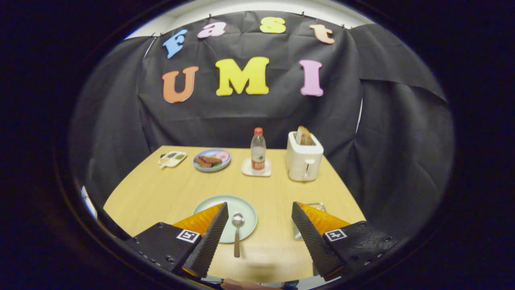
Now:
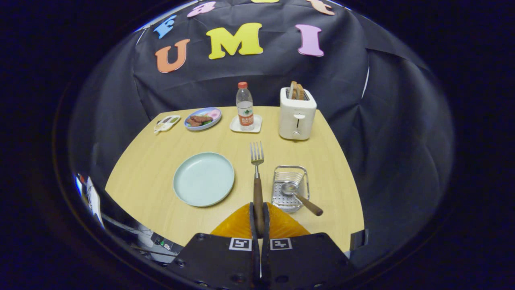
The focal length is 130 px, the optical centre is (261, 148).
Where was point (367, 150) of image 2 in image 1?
[364, 179]
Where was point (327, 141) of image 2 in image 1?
[331, 179]
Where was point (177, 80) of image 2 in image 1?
[183, 114]
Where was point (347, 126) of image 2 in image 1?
[344, 161]
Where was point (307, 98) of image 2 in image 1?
[314, 143]
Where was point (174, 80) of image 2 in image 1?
[179, 112]
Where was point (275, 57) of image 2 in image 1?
[279, 98]
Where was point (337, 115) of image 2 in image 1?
[335, 152]
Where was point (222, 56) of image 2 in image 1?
[229, 93]
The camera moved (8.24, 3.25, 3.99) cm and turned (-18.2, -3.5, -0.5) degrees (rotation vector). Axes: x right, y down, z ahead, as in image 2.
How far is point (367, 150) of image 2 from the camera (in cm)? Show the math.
Same point in image 1: (364, 179)
Lens distortion: too large to triangulate
Depth: about 64.7 cm
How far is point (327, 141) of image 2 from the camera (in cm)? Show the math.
Same point in image 1: (331, 179)
Lens distortion: too large to triangulate
Depth: about 48.1 cm
